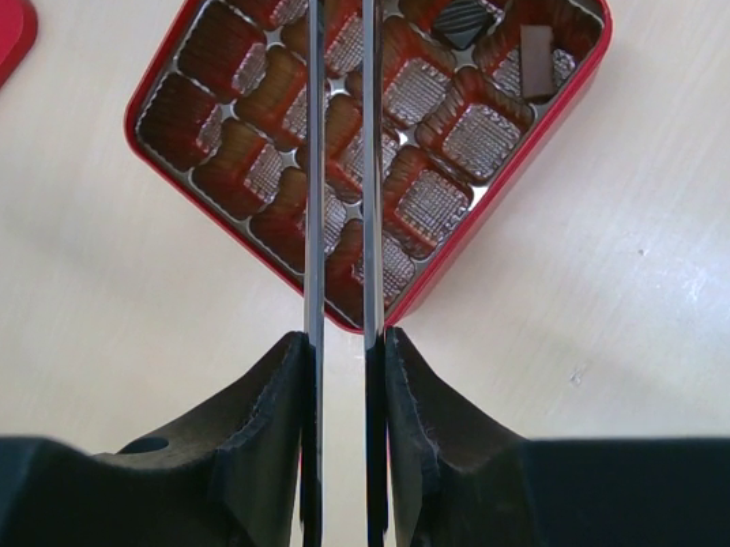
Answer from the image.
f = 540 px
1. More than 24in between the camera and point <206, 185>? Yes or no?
No
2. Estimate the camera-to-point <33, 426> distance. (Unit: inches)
15.8in
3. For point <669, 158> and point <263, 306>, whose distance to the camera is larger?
Point <263, 306>
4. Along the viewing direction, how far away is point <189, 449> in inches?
2.8in
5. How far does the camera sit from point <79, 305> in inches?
14.9in
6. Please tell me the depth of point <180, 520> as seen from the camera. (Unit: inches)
2.0in
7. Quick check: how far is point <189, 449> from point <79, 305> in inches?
14.1in
